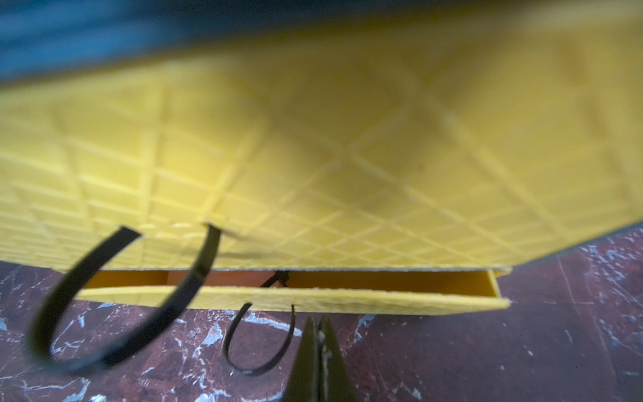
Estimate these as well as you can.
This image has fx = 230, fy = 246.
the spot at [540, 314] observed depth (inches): 5.0
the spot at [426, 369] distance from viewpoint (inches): 4.9
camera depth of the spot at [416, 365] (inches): 4.9
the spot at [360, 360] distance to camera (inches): 5.1
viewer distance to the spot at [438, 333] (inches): 5.1
